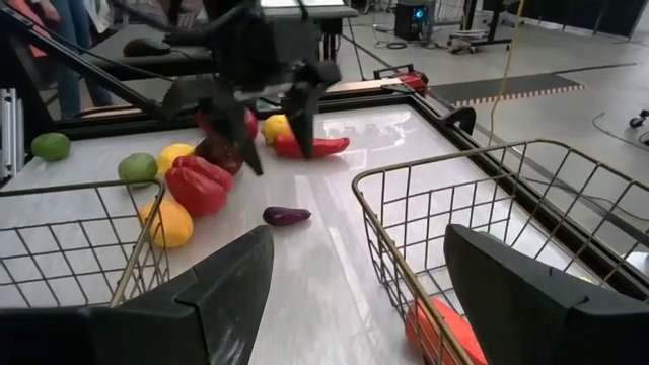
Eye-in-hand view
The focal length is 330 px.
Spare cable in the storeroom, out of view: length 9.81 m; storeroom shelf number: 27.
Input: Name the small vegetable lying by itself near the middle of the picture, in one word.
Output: Eggplant
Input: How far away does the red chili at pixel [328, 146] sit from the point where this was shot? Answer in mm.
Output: I'd say 532 millimetres.
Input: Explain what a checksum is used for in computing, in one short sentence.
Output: A checksum is used to detect errors in stored or transmitted data.
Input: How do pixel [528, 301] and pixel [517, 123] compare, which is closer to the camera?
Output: It's pixel [528, 301].
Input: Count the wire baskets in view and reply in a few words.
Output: Two wire baskets
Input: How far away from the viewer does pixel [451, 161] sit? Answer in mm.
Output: Looks like 530 millimetres.
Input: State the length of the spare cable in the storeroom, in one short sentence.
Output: The spare cable is 9.81 m long.
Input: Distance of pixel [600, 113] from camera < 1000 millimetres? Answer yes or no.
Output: no
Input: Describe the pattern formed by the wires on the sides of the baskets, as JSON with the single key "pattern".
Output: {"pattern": "grid"}
